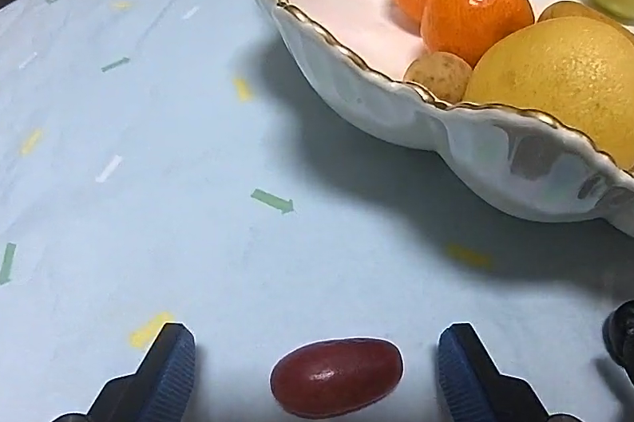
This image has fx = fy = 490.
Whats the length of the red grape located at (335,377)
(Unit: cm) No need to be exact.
3 cm, roughly.

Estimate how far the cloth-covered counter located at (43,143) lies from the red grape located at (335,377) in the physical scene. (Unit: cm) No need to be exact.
The distance is about 16 cm.

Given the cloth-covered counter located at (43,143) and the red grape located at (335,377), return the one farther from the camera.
The cloth-covered counter, by depth.

